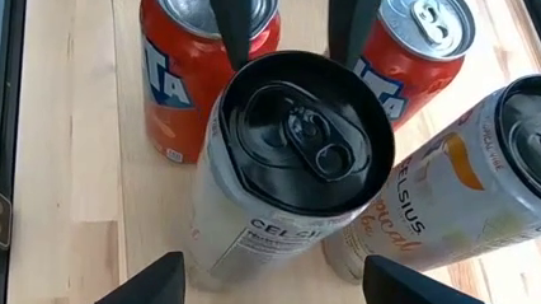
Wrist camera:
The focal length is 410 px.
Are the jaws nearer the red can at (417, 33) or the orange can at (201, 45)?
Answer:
the orange can
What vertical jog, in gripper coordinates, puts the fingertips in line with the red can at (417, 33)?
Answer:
up: 6.0 cm
